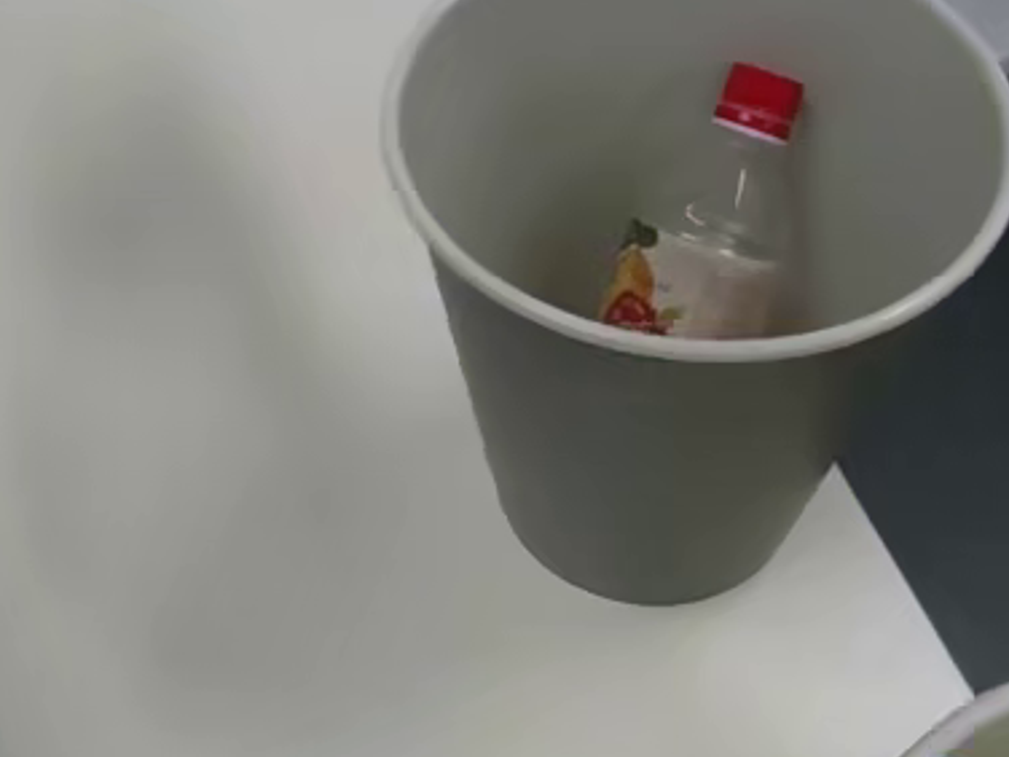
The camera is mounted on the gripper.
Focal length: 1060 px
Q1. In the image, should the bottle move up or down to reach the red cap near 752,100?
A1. up

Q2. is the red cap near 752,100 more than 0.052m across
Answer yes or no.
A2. no

